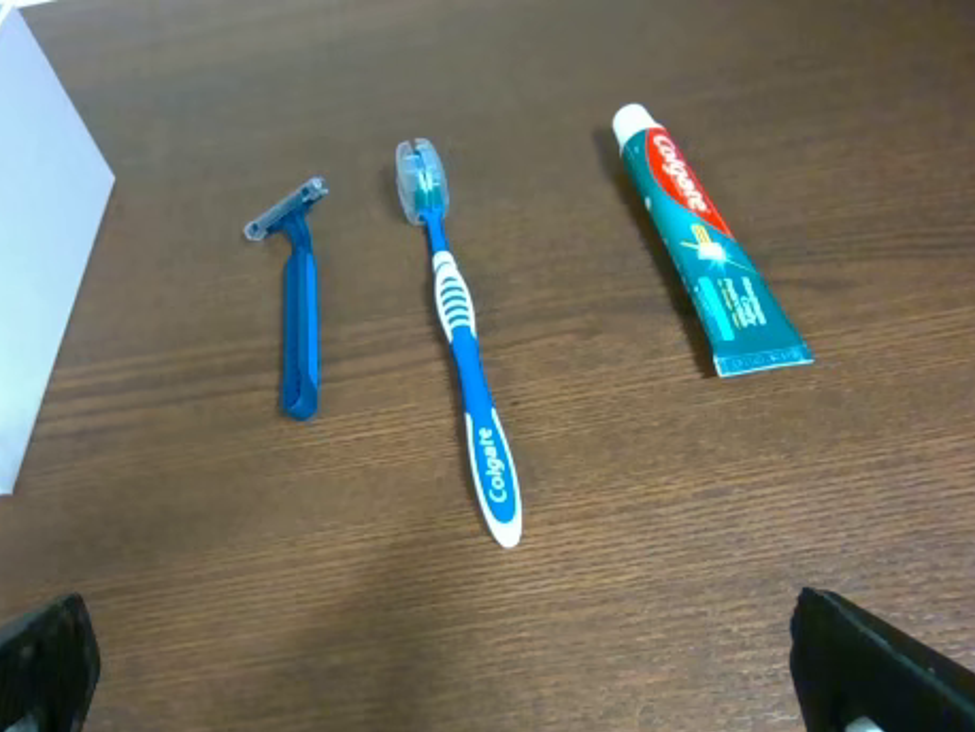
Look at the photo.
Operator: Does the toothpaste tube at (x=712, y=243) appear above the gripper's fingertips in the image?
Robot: yes
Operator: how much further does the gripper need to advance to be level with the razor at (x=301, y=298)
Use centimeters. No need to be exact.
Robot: 20
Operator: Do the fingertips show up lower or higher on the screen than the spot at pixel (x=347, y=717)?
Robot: higher
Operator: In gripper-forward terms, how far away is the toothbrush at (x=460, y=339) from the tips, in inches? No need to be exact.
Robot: 7
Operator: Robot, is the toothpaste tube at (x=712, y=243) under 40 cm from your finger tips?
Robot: yes
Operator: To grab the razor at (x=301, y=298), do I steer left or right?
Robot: left
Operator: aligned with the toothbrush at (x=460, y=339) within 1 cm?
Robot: no
